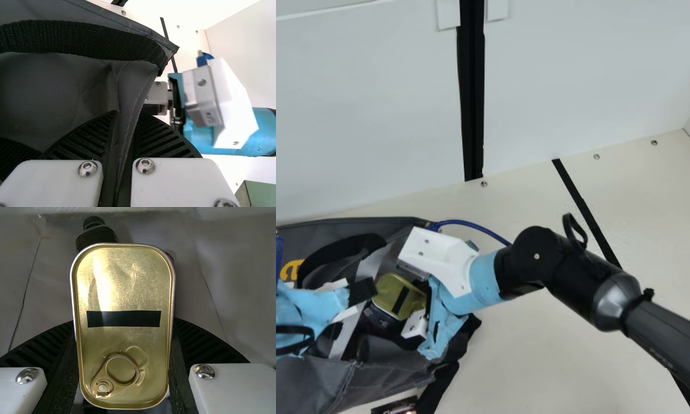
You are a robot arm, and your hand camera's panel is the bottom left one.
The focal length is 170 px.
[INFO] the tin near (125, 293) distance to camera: 9.0 cm
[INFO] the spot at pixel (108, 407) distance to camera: 10.0 cm
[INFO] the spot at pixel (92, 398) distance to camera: 9.9 cm
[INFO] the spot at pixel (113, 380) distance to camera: 9.6 cm
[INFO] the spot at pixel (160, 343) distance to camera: 9.5 cm
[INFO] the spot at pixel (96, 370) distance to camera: 9.7 cm
